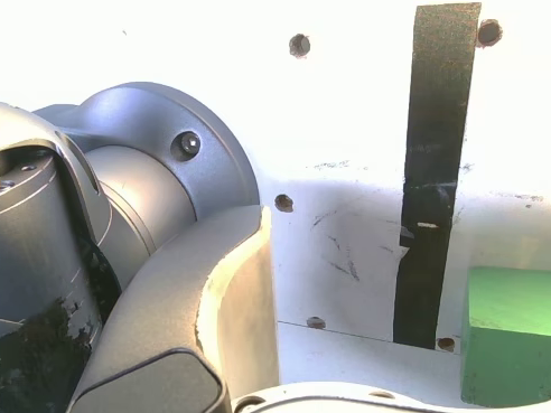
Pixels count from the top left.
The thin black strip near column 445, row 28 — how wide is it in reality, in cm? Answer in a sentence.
The thin black strip near column 445, row 28 measures 2.0 centimetres across.

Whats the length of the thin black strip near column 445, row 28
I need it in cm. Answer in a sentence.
The span of the thin black strip near column 445, row 28 along its longest direction is 15.0 centimetres.

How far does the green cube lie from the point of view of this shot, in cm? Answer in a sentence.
The estimated depth of the green cube from the camera is 15.7 centimetres.

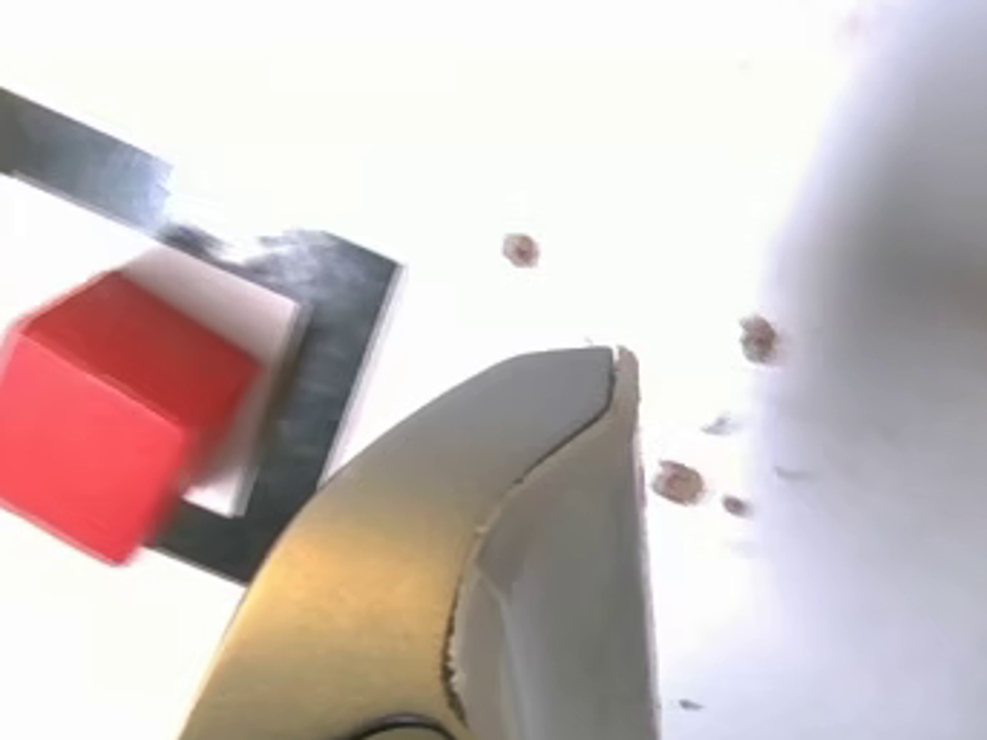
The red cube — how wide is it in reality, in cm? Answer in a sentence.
The red cube measures 4.3 centimetres across.

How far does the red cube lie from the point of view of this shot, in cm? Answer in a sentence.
The estimated depth of the red cube from the camera is 22.0 centimetres.

